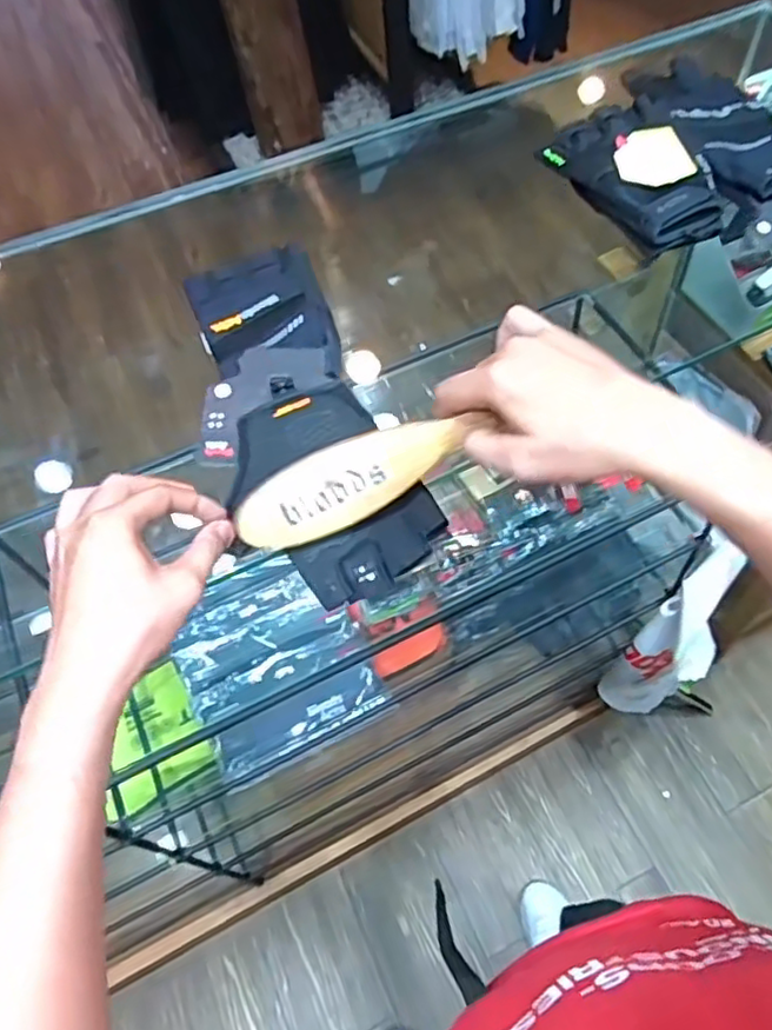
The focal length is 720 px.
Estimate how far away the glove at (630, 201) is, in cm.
62.0
